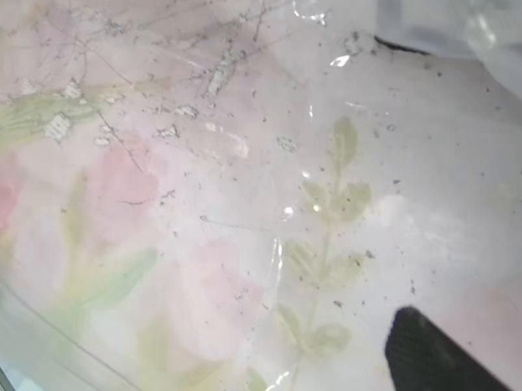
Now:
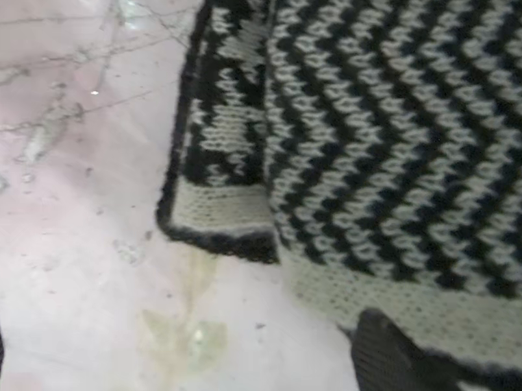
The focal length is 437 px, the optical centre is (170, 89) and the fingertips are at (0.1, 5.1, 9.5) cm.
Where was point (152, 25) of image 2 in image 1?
out of view
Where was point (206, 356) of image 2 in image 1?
[356, 209]
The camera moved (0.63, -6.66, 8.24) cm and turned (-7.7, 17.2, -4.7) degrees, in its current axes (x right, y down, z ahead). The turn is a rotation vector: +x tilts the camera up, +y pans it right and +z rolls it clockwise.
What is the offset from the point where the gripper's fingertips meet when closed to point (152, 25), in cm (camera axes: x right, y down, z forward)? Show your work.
Same point in image 1: out of view, so can't triangulate
Depth by eye ≈ 19.1 cm
Right of the camera ≈ -0.8 cm
Down from the camera ≈ -2.6 cm
Offset = (right, down, depth) − fingertips = (-0.8, -2.6, 19.1) − (0.1, 5.1, 9.5) = (-0.9, -7.7, 9.6) cm
Between the fingers? no
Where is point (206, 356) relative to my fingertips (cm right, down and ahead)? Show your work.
Same point in image 1: (356, 209)
Lens distortion: small
Corrected for the turn = (356, 209) rotated by (7.7, -17.2, 4.7) degrees = (205, 149)
Shift in y = 149 − 356 = -207 px
Pixels from centre = 149 − 89 = 60 px
Depth = (focal length × move down − pixels from centre × move ahead) ÷ shift = (437 × (-6.66) − 60 × 8.24) ÷ (-207) = (-2910.42 − 494.4) ÷ (-207) = -3404.82 ÷ (-207) = 16.4 cm
Right of the camera ≈ 1.4 cm
Down from the camera ≈ 9.4 cm
Offset = (right, down, depth) − fingertips = (1.4, 9.4, 16.4) − (0.1, 5.1, 9.5) = (1.3, 4.3, 6.9) cm
Between the fingers? no
